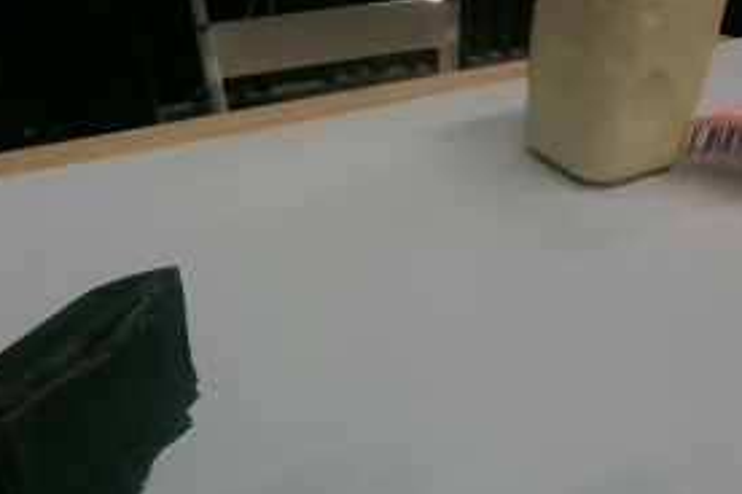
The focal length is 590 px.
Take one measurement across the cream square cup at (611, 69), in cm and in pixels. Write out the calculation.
True size ~ 9.7 cm
Opposite edges: (531, 60), (702, 80)
Size in the image = sqrt((702 - 531)**2 + (80 - 60)**2) = 172 px
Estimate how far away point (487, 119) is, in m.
0.436
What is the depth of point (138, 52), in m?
1.484
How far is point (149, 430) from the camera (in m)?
0.079
